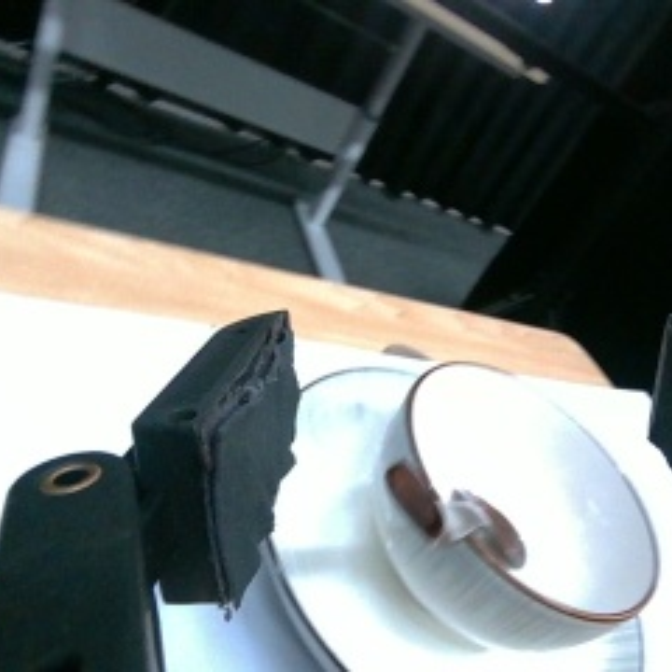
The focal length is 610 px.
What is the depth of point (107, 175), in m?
1.553
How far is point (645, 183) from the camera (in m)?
1.344
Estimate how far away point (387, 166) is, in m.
2.421
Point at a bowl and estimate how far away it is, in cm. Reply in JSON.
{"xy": [527, 527], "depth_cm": 25.6}
